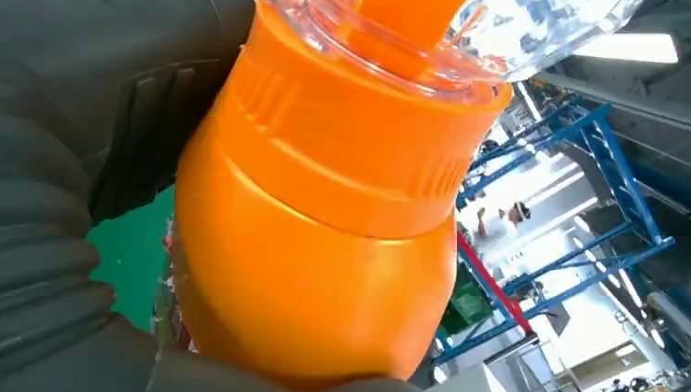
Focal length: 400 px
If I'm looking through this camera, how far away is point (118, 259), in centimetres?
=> 45.1
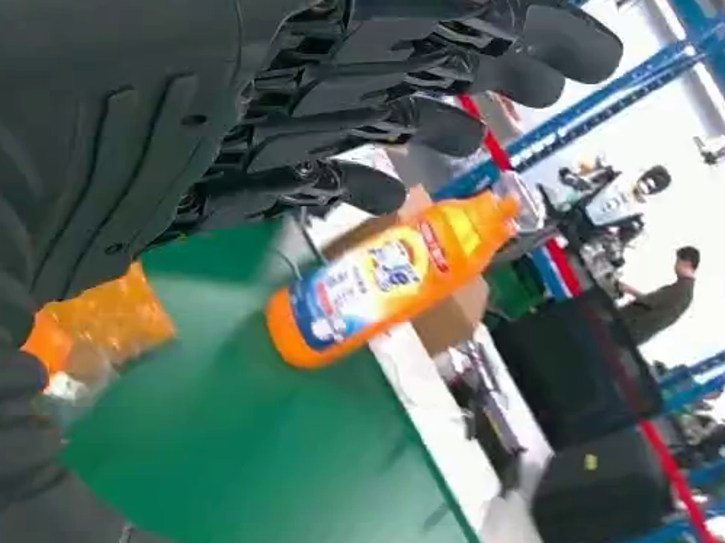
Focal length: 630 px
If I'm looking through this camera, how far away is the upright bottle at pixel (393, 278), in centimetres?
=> 59.6
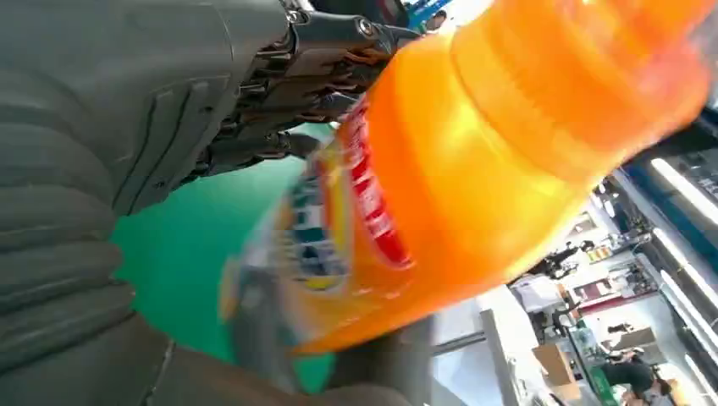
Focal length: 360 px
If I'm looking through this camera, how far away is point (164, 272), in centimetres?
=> 35.1
